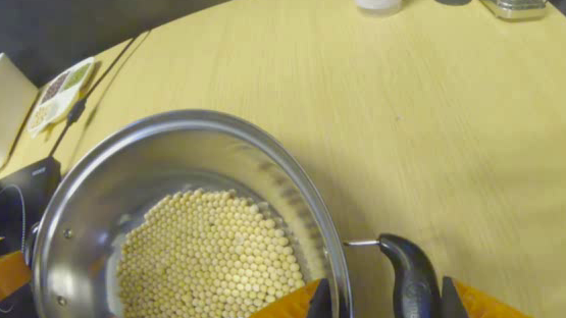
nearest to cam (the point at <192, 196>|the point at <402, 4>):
the point at <192, 196>
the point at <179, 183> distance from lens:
28 cm
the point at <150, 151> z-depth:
25 cm
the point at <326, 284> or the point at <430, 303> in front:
the point at <430, 303>
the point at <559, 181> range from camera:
18 cm
